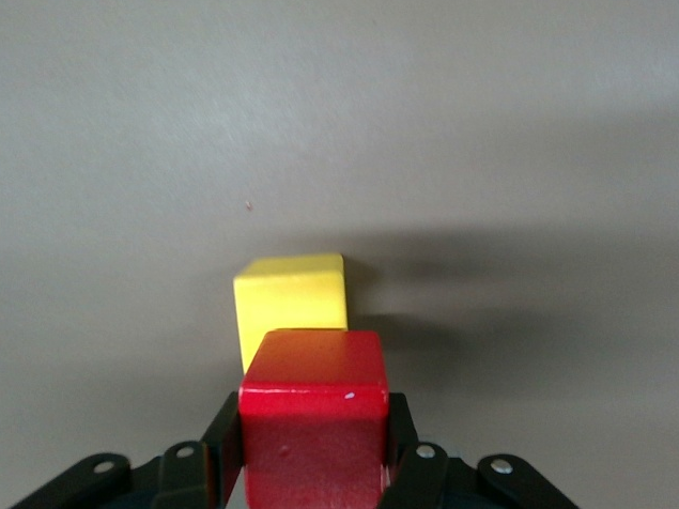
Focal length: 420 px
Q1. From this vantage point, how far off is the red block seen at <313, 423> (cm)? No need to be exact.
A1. ~14 cm

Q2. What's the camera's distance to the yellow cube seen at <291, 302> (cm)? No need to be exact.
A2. ~18 cm

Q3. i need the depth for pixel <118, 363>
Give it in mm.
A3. ~246 mm

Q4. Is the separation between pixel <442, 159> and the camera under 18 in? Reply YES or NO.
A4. YES

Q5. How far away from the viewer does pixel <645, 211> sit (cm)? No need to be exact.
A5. ~23 cm

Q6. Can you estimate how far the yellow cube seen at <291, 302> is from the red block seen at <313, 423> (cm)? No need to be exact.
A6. ~6 cm

